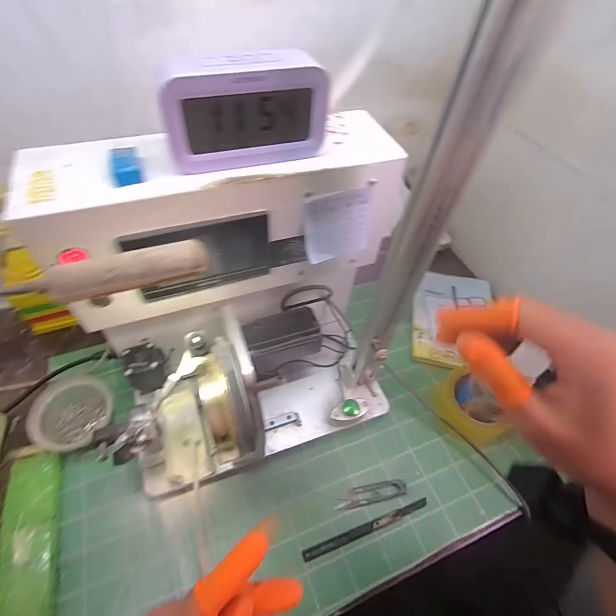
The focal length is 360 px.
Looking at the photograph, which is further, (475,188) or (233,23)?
(475,188)

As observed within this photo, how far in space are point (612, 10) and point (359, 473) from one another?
2.254 feet

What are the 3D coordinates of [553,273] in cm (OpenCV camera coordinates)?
(42.9, -6.1, 64.3)

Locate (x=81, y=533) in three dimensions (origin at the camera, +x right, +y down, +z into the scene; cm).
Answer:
(-27.6, 27.4, 43.5)

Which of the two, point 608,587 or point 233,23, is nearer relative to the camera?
point 608,587

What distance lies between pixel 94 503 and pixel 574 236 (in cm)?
81.4

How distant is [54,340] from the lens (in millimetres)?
601

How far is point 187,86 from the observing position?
0.259 metres

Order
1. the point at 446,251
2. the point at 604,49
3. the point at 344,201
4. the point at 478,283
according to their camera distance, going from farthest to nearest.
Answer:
the point at 446,251 > the point at 478,283 > the point at 604,49 > the point at 344,201

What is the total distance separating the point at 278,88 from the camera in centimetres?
28.4

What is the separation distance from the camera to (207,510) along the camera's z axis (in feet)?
1.495

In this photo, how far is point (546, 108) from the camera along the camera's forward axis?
57.4cm

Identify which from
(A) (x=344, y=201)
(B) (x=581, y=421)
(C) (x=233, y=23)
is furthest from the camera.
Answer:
(C) (x=233, y=23)

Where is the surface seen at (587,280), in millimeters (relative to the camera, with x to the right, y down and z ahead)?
(454, -45, 600)

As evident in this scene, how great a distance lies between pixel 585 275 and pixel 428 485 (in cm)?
42.5

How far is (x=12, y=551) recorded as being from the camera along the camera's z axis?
407 millimetres

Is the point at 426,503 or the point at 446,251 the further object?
the point at 446,251

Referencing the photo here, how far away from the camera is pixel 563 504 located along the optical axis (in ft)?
0.917

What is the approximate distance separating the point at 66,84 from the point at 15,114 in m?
0.100

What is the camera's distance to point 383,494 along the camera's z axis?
48.7cm

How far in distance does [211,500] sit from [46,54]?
591mm

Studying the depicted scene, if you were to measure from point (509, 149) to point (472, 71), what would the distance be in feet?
1.669

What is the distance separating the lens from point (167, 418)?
0.496 m
